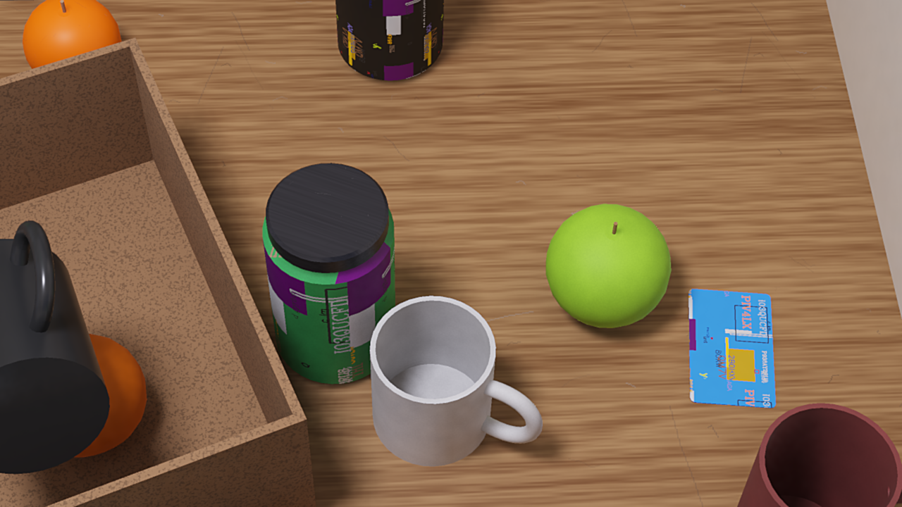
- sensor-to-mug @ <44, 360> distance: 84.0 cm.
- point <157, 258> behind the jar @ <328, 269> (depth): 15.6 cm.
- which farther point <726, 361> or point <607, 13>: Point <607, 13>.
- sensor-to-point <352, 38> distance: 114.1 cm.
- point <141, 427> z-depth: 100.4 cm.
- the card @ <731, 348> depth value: 104.8 cm.
